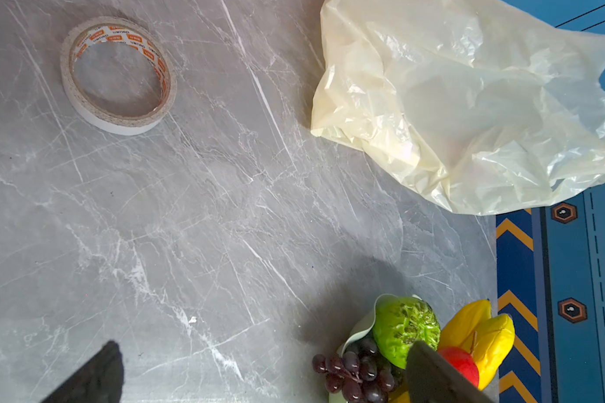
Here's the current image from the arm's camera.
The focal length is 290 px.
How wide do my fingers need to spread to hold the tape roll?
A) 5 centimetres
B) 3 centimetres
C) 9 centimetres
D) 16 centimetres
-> C
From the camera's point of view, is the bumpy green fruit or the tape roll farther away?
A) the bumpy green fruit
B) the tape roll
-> A
